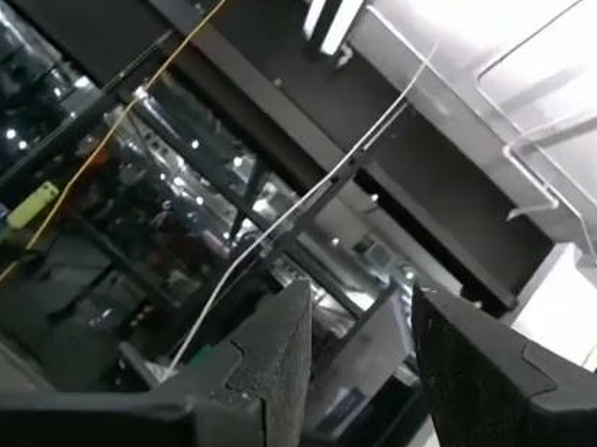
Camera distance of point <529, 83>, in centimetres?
About 266 centimetres
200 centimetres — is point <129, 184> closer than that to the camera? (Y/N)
N
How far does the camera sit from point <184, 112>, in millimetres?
About 3432 millimetres
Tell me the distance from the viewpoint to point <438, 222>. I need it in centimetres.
About 350 centimetres
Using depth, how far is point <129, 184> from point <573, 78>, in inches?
About 115 inches
